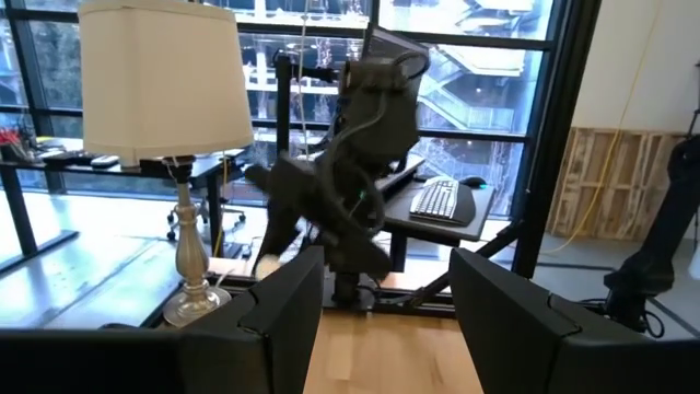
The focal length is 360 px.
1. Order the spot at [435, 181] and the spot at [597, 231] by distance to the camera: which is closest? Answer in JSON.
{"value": "spot at [435, 181]"}
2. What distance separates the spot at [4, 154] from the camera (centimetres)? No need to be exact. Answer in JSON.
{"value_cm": 196}
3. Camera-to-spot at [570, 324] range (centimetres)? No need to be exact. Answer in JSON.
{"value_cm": 6}
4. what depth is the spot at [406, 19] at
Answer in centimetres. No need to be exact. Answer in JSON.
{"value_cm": 327}
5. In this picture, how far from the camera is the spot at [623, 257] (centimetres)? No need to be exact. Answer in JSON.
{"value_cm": 307}
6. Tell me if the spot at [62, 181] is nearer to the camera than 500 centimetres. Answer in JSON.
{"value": true}
